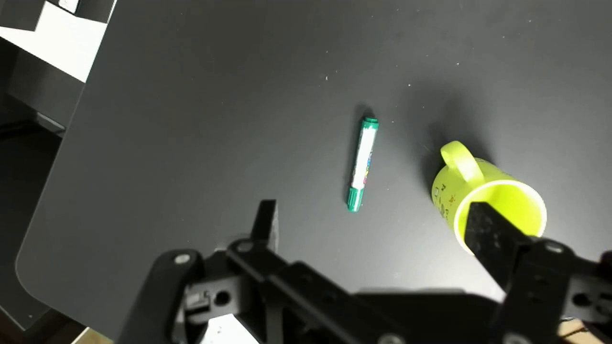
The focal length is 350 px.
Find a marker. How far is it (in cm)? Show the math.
Pixel: (363, 163)
Endpoints: (353, 212), (371, 117)
Size in the image = sqrt((371 - 353)^2 + (212 - 117)^2) = 97 px
True size: about 11.9 cm
Depth = focal length * true size / size in the image = 350 * 11.9 / 97 = 42.9 cm
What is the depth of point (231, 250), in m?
0.114
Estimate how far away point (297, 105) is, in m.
0.420
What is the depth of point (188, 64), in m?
0.419
